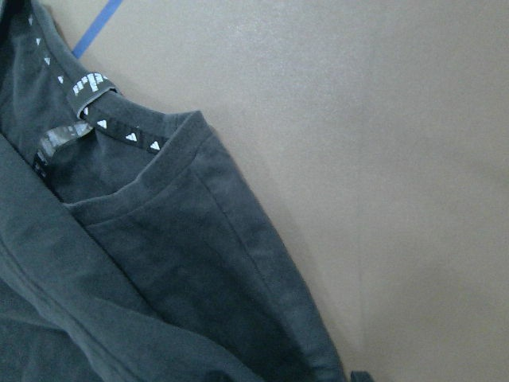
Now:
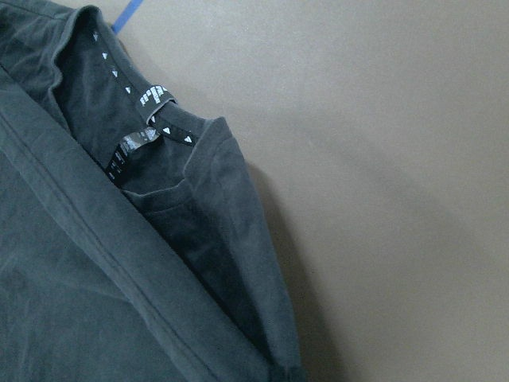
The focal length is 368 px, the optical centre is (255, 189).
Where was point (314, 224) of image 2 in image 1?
[400, 258]
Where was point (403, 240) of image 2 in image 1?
out of view
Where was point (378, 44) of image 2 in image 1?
out of view
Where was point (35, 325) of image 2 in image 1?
out of view
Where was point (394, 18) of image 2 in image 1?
out of view
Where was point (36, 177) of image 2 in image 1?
out of view
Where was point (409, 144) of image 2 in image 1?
out of view
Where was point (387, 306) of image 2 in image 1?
out of view
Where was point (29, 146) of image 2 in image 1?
out of view
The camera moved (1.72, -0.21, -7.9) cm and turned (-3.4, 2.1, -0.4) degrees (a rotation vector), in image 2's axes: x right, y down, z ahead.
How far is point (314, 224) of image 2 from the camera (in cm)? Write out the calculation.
Match in image 1: (400, 258)
Lens distortion: small
Corrected for the turn = (400, 258) rotated by (3.4, -2.1, 0.4) degrees = (383, 236)
Shift in x = 383 − 314 = 69 px
Pixels from centre = 383 − 255 = 128 px
Depth = (focal length × move right − pixels from centre × move ahead) / shift = (368 × 1.72 − 128 × (-7.9)) / 69 = (632.96 − (-1011.2)) / 69 = 1644.16 / 69 = 23.8 cm
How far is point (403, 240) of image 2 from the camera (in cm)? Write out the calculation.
Match in image 1: out of view, so can't triangulate
Estimated depth ≈ 22.1 cm
